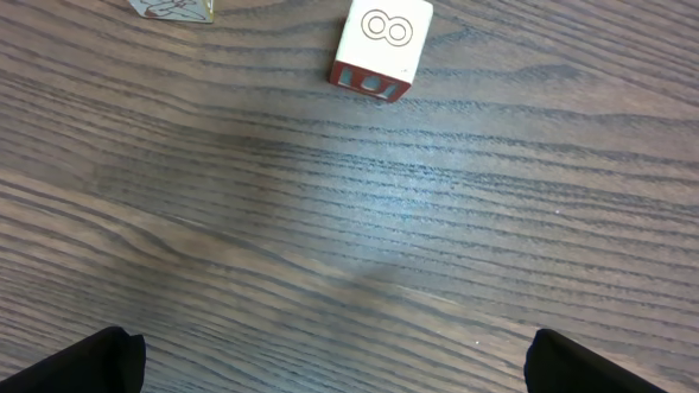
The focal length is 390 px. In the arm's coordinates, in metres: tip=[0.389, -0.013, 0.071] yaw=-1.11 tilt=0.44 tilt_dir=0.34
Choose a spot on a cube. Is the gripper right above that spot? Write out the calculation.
Cube: at (386, 27)
Where the gripper would land: (307, 287)
Gap right in the picture ≈ 0.026 m
Gap up in the picture ≈ 0.101 m
Picture right, in the arm's axes = (cos(yaw), sin(yaw)) = (cos(-1.11), sin(-1.11)) = (0.445, -0.896)
Picture up, in the arm's axes = (-sin(yaw), cos(yaw)) = (0.896, 0.445)
Move = gap right × picture right + gap up × picture up = 0.026 × (0.445, -0.896) + 0.101 × (0.896, 0.445) = (0.102, 0.022) m
Goal = tip + move = (0.389, -0.013) + (0.102, 0.022) = (0.491, 0.009) m
Length of the move = √(0.102² + 0.022²) = 0.104 m
Lined up (within 0.02 m)? 0.104 ≥ 0.02, so no
